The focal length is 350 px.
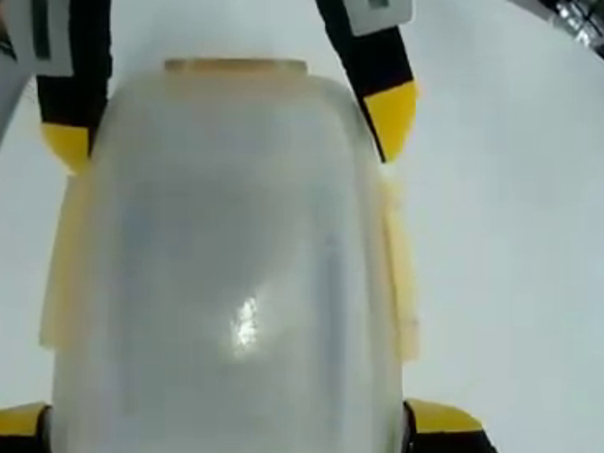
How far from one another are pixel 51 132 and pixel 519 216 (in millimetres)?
290

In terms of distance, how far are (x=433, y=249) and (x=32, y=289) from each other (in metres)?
0.232

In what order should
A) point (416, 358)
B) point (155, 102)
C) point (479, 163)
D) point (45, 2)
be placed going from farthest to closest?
point (479, 163) > point (416, 358) > point (155, 102) > point (45, 2)

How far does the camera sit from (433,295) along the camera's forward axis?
0.189 meters

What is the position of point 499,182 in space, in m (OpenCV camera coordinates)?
(0.154, -0.035, 0.237)

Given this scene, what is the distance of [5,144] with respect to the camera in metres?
0.178

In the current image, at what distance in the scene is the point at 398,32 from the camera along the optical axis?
97mm

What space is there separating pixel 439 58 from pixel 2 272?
15.23 inches

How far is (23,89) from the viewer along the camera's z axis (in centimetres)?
20.5

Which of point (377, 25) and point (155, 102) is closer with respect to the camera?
point (377, 25)

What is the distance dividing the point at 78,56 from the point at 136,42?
184 millimetres

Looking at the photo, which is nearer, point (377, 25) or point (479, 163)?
point (377, 25)

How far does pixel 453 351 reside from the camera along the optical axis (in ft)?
0.585

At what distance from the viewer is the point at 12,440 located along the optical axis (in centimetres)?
5.2

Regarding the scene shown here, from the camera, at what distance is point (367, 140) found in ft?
0.544

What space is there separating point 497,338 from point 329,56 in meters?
0.233

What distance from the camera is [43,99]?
9.6 centimetres

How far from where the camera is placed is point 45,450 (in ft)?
0.193

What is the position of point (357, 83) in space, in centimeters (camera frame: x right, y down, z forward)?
(2.1, -4.8, 11.2)

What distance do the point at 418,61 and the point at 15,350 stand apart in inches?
14.41

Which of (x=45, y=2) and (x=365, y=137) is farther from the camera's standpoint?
(x=365, y=137)

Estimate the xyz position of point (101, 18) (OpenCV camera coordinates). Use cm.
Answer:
(-6.2, -7.2, 8.8)

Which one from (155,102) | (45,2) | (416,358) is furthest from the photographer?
(416,358)
